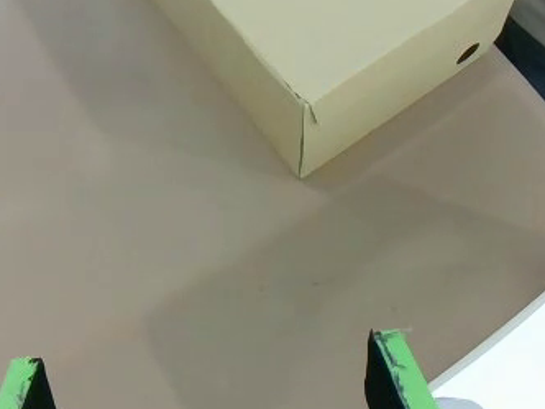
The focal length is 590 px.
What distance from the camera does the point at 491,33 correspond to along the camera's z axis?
454 mm

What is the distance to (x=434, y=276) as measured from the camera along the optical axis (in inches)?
16.98

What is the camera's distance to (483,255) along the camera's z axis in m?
0.435

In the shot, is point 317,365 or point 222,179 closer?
point 317,365

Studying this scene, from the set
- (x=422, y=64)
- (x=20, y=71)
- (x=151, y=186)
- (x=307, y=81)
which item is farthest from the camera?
(x=20, y=71)

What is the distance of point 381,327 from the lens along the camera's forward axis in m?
0.420

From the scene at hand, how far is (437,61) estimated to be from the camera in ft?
1.397

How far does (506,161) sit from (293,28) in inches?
8.49

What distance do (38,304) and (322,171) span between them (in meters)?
0.243

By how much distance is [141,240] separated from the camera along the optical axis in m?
0.445

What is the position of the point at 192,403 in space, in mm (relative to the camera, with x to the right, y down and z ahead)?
(-55, 142, 405)

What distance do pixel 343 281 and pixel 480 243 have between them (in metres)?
0.110

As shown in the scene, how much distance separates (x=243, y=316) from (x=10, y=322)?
0.182m

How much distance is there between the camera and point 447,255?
0.437 metres

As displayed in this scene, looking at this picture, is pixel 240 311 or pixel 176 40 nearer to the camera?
pixel 240 311

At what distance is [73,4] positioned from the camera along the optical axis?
1.722 ft

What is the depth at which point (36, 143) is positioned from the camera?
47.5cm

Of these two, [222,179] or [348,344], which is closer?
[348,344]

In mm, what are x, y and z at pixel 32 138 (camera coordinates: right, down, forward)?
(-205, -56, 477)

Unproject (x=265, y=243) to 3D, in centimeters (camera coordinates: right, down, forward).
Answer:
(-0.5, 2.9, 44.2)

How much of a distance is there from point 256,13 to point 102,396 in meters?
0.289

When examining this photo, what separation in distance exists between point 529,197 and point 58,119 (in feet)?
1.304

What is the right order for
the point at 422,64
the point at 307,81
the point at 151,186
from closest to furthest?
the point at 307,81 < the point at 422,64 < the point at 151,186
